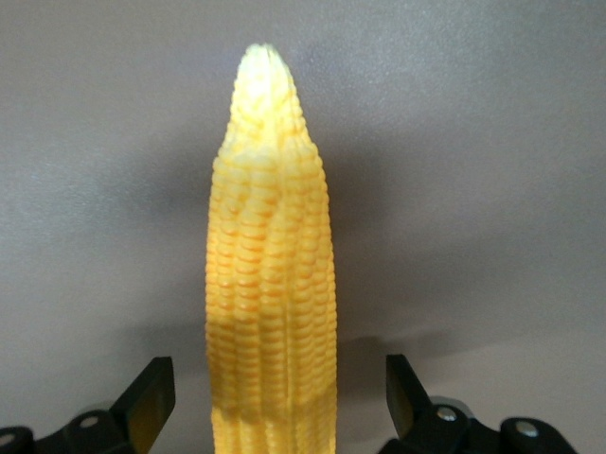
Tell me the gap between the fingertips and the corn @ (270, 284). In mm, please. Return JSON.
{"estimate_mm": 58}
